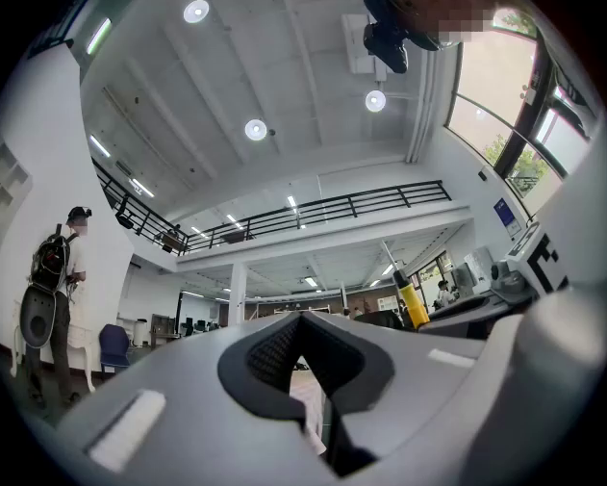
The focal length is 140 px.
### Camera-to-point (285, 150) range? [feet] A rough figure will do.
16

### Is point (223, 206) nearer to the point the photo was taken from than point (240, 259)? Yes or no?
No

### please estimate depth for point (213, 243)
[feet] A rough figure will do.
13

